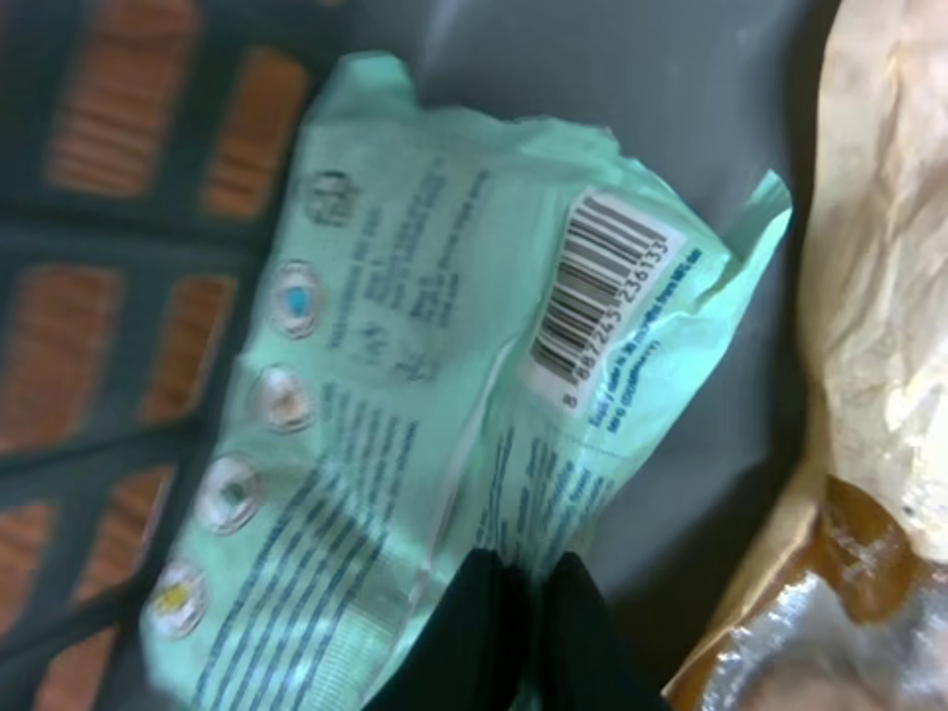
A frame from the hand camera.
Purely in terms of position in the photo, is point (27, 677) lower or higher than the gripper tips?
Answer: Point (27, 677) is lower in the photo.
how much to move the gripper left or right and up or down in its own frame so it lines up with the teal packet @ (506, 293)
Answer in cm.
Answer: It's 0.1 centimetres left and 4.0 centimetres up in the gripper's frame.
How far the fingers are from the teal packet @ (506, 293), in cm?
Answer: It's 4.3 centimetres.
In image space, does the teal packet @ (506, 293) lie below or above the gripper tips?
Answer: In the image, the teal packet @ (506, 293) is above the gripper tips.
